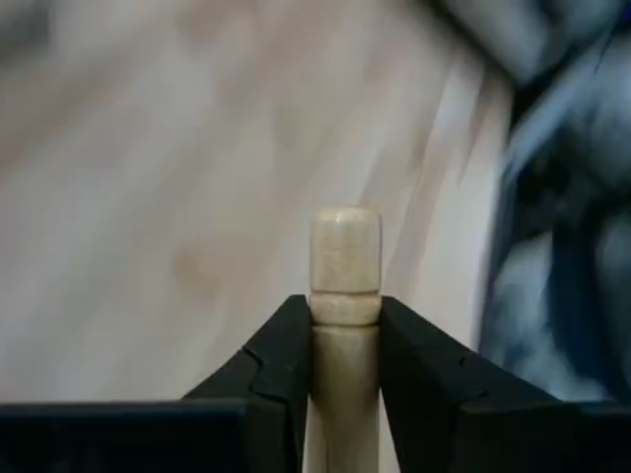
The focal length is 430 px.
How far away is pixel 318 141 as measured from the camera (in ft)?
1.017

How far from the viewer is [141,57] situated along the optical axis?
9.96 inches

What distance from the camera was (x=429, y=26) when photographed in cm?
45.6

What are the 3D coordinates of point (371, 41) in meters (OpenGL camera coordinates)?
(0.051, 0.178, -0.390)

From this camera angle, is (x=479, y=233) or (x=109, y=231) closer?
(x=109, y=231)

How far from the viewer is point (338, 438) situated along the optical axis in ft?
0.301

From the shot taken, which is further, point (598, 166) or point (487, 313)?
point (598, 166)

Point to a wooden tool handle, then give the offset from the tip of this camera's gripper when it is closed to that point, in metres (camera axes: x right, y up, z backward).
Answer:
[347, 268], offset (0.000, 0.013, 0.014)

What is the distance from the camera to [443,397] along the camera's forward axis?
62 mm

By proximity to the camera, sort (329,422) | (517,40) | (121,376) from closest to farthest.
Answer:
(329,422) → (121,376) → (517,40)

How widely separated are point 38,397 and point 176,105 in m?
0.171

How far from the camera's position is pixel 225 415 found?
0.035m

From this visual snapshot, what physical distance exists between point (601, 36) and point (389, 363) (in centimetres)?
52.2

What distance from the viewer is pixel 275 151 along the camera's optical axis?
28.5 cm

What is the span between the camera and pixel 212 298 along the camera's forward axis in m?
0.226

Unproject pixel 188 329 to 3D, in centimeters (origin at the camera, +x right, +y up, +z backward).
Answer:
(-6.5, -4.7, -21.4)

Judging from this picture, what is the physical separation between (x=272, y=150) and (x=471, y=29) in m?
0.347

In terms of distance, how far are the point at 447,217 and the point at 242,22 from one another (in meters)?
0.222
